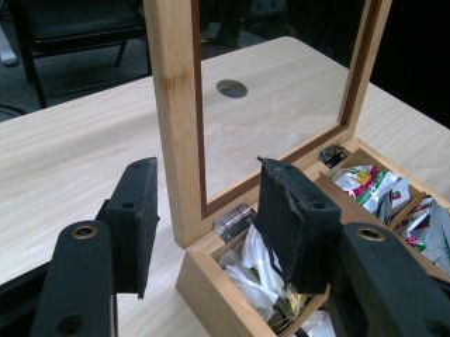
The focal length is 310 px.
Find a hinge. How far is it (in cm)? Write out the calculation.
Position in the image: (235, 221)
Opposite edges: (227, 211), (241, 231)
Apparent size = sqrt((241 - 227)^2 + (231 - 211)^2) = 24 px
True size: about 1.8 cm
Distance from the camera = focal length * true size / apparent size = 310 * 1.8 / 24 = 23.2 cm
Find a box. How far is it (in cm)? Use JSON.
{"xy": [272, 72], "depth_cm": 20.7}
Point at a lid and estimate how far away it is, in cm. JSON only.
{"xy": [263, 101], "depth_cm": 21.6}
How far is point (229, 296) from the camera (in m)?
0.196
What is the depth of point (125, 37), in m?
1.052
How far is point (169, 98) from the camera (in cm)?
15.4
